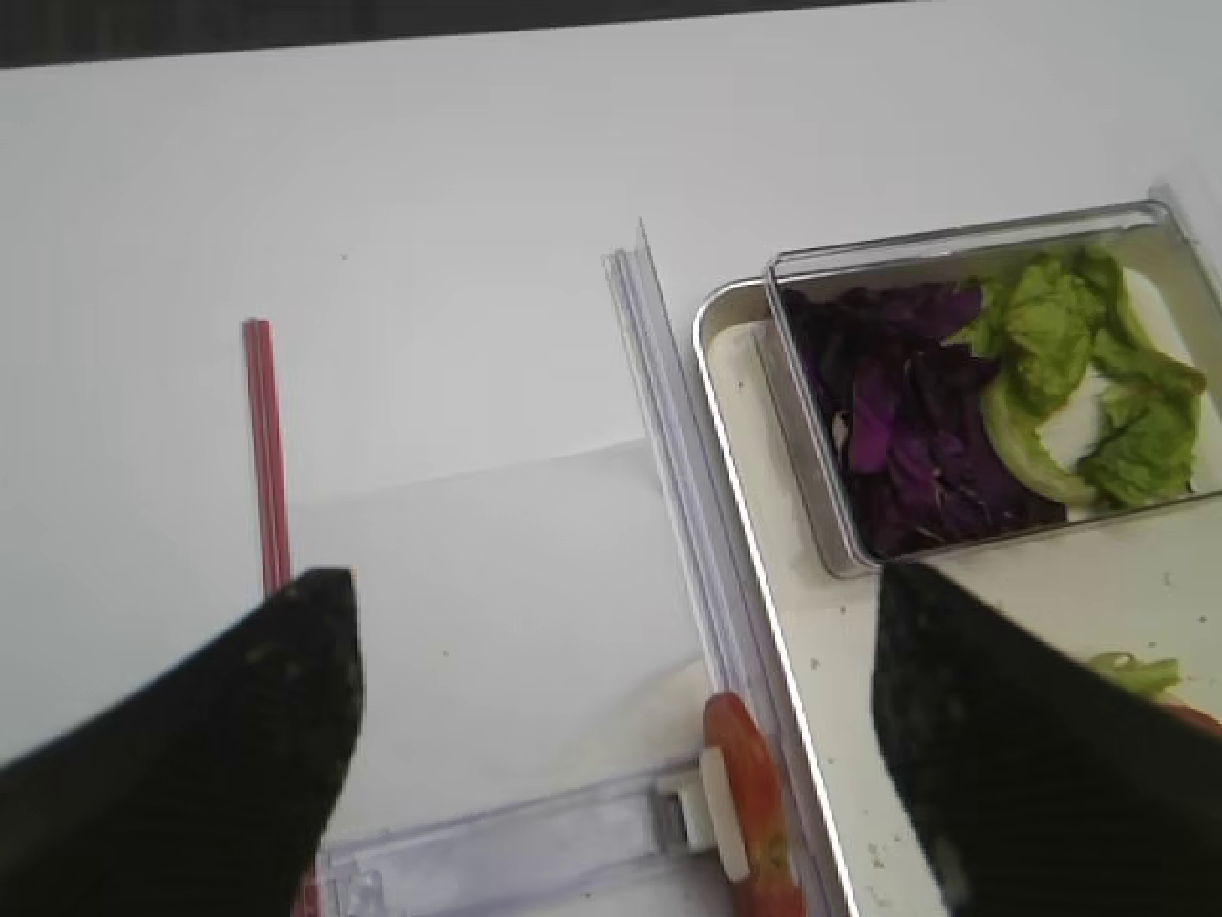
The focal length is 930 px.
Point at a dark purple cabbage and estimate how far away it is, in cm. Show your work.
Position in the image: (927, 482)
Opposite edges: (884, 291), (968, 539)
Apparent size = sqrt((968 - 884)**2 + (539 - 291)**2) = 262 px
True size ~ 11.5 cm
Distance from the camera = focal length * true size / apparent size = 930 * 11.5 / 262 = 40.8 cm
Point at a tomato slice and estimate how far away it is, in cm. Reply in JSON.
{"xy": [732, 730], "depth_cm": 31.2}
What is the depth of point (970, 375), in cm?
41.5
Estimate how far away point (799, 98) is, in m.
0.487
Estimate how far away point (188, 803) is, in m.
0.076
